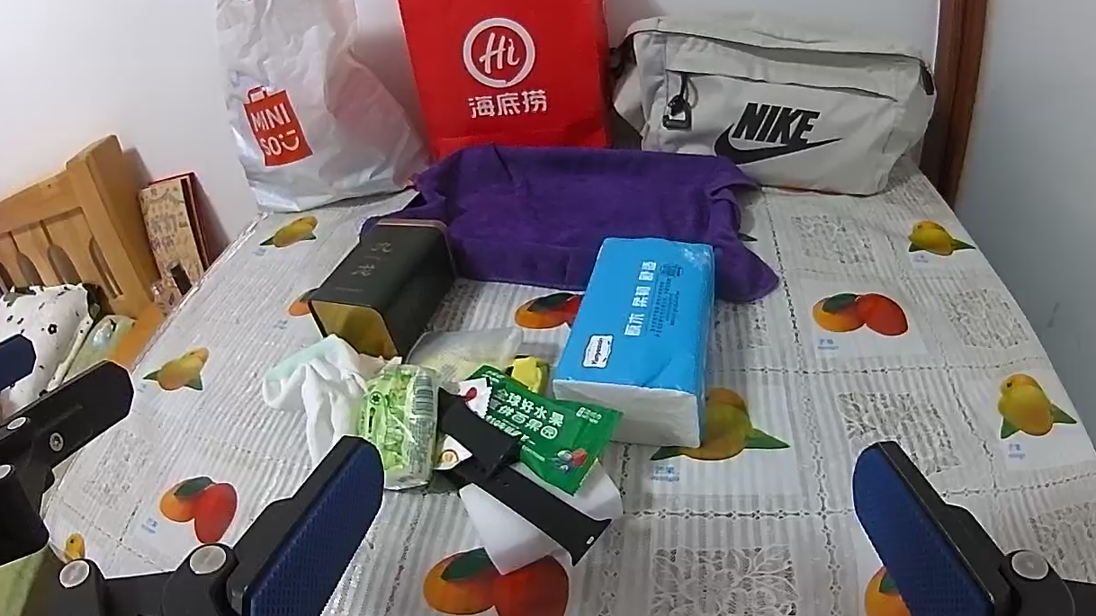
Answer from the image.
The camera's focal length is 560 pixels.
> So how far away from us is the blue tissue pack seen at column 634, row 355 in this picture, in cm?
33.6 centimeters
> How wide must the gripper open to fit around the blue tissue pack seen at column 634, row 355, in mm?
88 millimeters
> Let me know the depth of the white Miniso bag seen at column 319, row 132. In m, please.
0.563 meters
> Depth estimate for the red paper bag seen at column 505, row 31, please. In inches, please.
22.7 inches
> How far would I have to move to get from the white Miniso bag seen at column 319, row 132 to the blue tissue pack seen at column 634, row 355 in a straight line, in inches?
18.8 inches
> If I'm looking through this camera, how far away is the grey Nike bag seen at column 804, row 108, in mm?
560 millimeters
